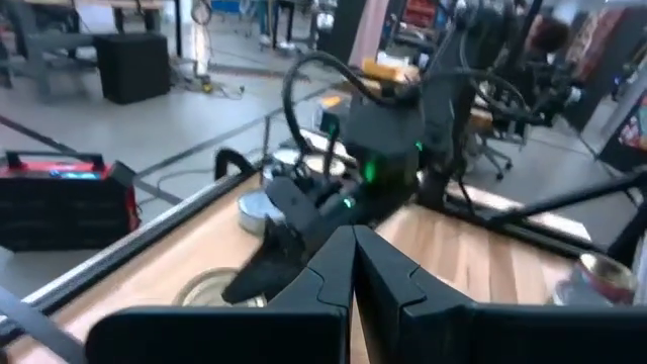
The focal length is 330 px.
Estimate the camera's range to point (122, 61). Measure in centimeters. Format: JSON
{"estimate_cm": 288.2}
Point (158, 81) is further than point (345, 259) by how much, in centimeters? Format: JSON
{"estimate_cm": 323.7}
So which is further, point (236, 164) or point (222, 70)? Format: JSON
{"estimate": "point (222, 70)"}
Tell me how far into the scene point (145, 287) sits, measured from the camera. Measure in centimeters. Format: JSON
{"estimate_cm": 42.3}
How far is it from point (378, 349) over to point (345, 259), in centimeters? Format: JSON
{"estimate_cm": 2.2}
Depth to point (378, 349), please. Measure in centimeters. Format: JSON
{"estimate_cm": 7.4}
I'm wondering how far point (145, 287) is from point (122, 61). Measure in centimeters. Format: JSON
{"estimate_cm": 316.5}
